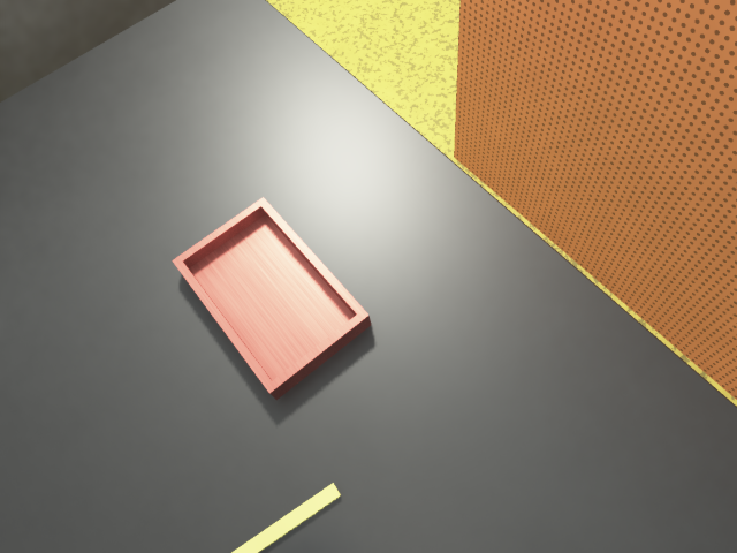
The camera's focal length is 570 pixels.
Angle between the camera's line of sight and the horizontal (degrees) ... 62
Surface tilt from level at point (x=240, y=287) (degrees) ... 0
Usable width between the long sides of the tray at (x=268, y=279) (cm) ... 6.9
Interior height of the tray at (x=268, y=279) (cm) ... 1.2
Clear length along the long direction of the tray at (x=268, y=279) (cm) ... 11.6
